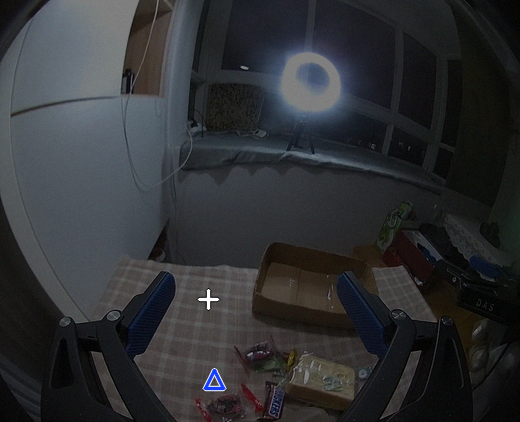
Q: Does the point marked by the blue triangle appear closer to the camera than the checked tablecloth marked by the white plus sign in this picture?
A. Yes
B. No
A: A
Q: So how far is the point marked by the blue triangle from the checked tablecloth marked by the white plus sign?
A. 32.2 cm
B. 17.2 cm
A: B
